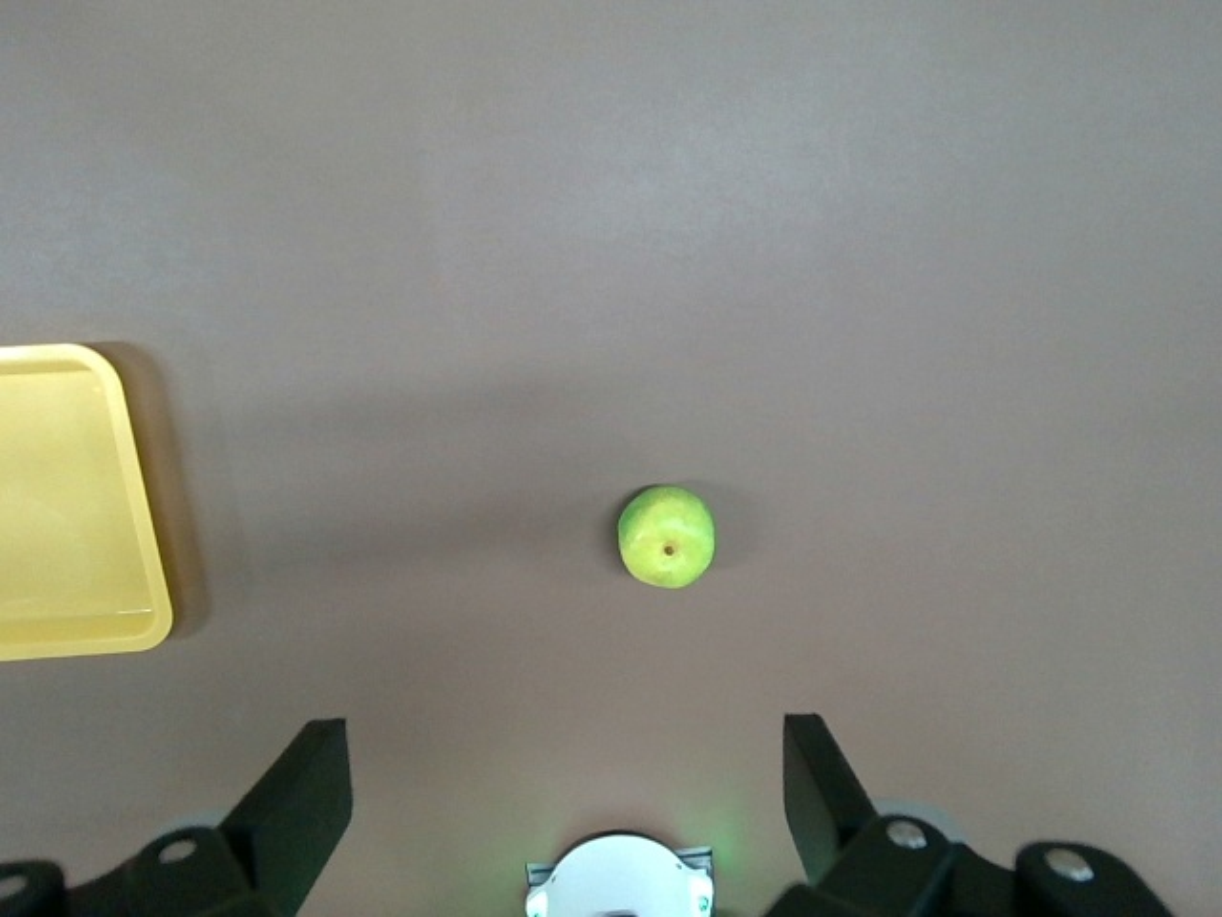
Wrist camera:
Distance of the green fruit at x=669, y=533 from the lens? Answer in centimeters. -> 58.5 cm.
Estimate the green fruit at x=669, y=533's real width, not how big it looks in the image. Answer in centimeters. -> 7.6 cm.
